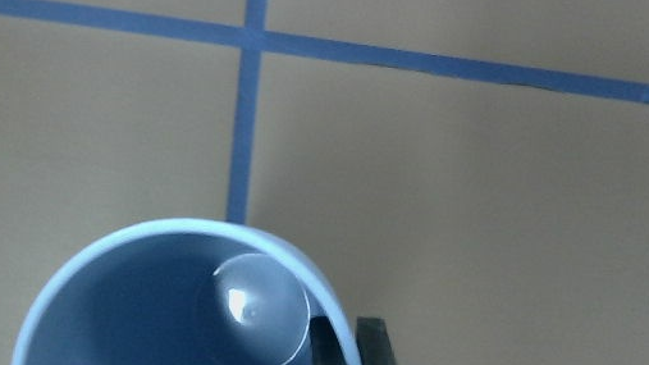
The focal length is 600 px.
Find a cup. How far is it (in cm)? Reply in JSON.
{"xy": [174, 313], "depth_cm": 22.0}
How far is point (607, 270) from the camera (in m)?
0.265
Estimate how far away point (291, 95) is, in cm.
26.0
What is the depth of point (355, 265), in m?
0.262
